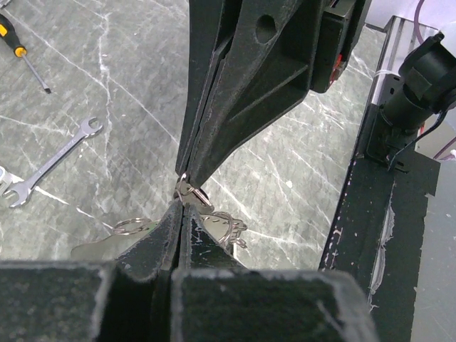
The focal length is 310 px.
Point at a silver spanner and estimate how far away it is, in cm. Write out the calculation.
Location: (21, 188)
Endpoints: (16, 195), (96, 119)
Apparent size = sqrt((96 - 16)**2 + (195 - 119)**2) = 110 px
Actual size ~ 15.7 cm
Distance = focal length * actual size / apparent size = 310 * 15.7 / 110 = 44.2 cm
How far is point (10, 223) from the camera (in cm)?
39.3
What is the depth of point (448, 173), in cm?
46.9
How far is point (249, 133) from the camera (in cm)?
16.1
